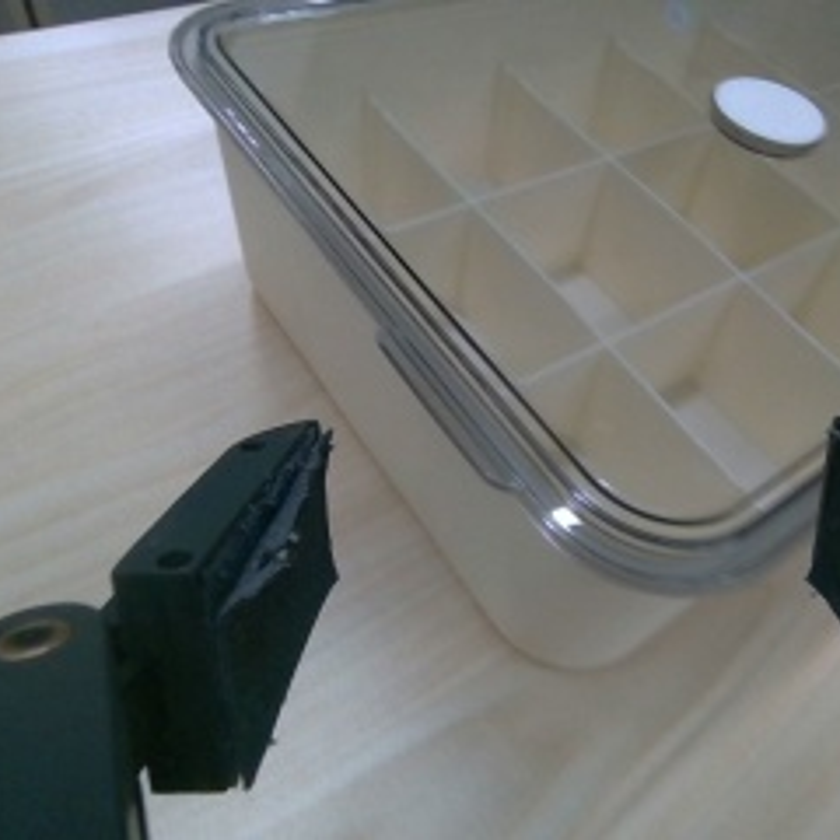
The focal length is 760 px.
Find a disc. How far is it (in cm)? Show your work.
Location: (768, 113)
Edges: (716, 92), (816, 142)
Apparent span = √((816 - 716)² + (142 - 92)²) = 112 px
Physical span ≈ 3.4 cm
Depth = focal length × physical span / apparent span = 760 × 3.4 / 112 = 23.1 cm
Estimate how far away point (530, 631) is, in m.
0.19
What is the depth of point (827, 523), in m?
0.10
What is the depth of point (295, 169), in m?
0.17
